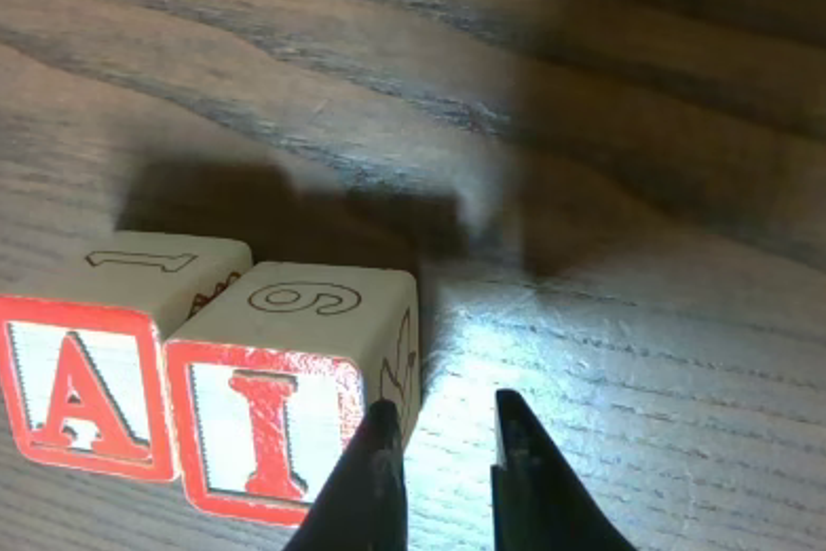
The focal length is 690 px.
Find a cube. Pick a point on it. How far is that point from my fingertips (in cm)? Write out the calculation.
Where the fingertips would meet: pixel (427, 457), depth ≈ 9.5 cm
Cube: pixel (85, 317), depth ≈ 9.8 cm
Forward = object depth − fingertip depth = 9.8 − 9.5 = 0.3 cm
Right of the fingertips ≈ -4.9 cm
Down from the fingertips ≈ -1.9 cm
Straight-line distance = √(forward² + right² + down²) = √(0.3² + (-4.9)² + (-1.9)²) = 5.3 cm
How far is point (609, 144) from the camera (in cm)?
10.4
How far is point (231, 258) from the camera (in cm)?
11.6
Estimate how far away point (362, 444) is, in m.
0.080
